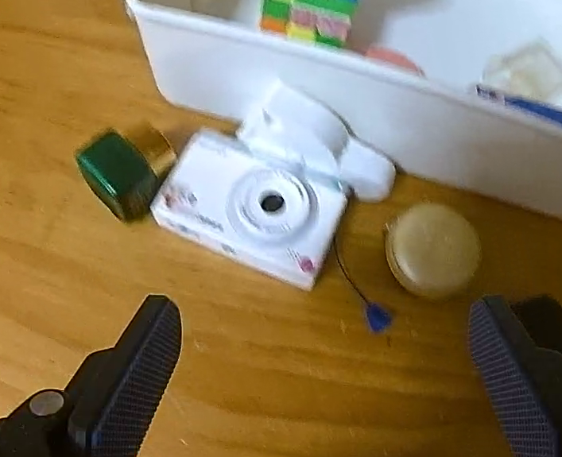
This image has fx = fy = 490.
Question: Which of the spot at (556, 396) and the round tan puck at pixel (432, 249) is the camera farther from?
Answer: round tan puck at pixel (432, 249)

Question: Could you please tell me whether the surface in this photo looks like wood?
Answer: Yes, the surface looks like wood.

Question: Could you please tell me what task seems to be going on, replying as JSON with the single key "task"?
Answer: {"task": "possibly moving small objects between the table and a white bin"}

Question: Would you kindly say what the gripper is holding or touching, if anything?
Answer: The gripper doesn't appear to be holding or touching anything.

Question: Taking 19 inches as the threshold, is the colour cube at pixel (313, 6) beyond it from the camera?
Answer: No

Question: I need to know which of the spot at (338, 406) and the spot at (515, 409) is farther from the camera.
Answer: spot at (338, 406)

